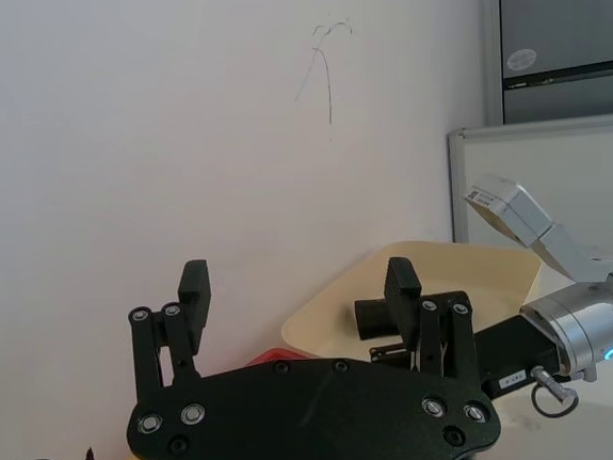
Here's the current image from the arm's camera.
3D dist the spot at (339, 295) to the spot at (555, 46) (centimetres)	92.5
camera distance the spot at (366, 6) minus the spot at (603, 310) (centimetres)	35.6
nearer item, the spot at (5, 146) vs the spot at (339, 295)	spot at (5, 146)
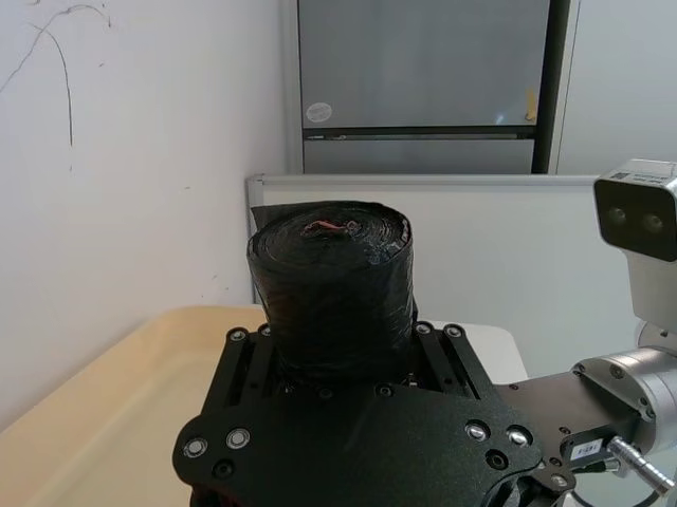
3D dist the spot at (120, 154) to the spot at (3, 273) (centimetres)	19.9
nearer item, the spot at (42, 155) vs the spot at (514, 142)	spot at (42, 155)
